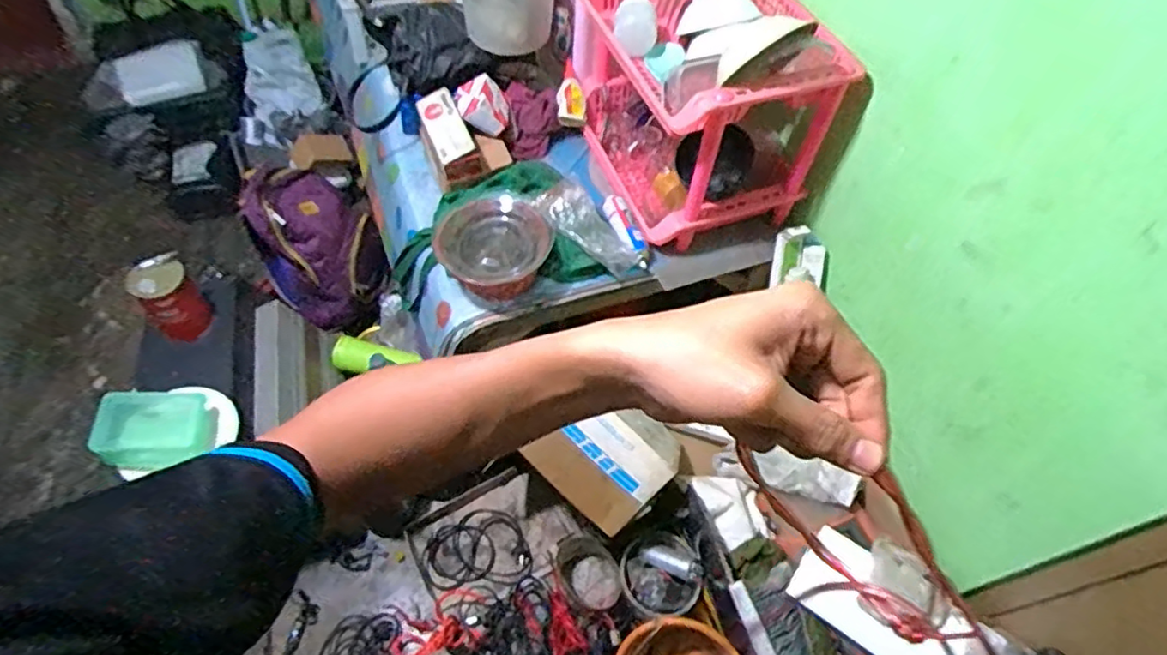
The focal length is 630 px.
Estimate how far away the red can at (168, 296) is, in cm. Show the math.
Edges: (144, 260), (197, 338)
Physical size: about 19.4 cm
Apparent size = sqrt((197 - 144)^2 + (338 - 260)^2) = 94 px
Distance = focal length * physical size / apparent size = 630 * 19.4 / 94 = 130.0 cm
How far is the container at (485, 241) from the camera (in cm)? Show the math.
Edges: (432, 246), (552, 246)
Physical size: about 21.7 cm
Apparent size = 552 - 432 = 120 px
Distance = focal length * physical size / apparent size = 630 * 21.7 / 120 = 113.9 cm
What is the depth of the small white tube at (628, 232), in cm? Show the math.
Edges: (607, 196), (647, 267)
Physical size: about 15.6 cm
Apparent size = sqrt((647 - 607)^2 + (267 - 196)^2) = 81 px
Distance = focal length * physical size / apparent size = 630 * 15.6 / 81 = 121.3 cm
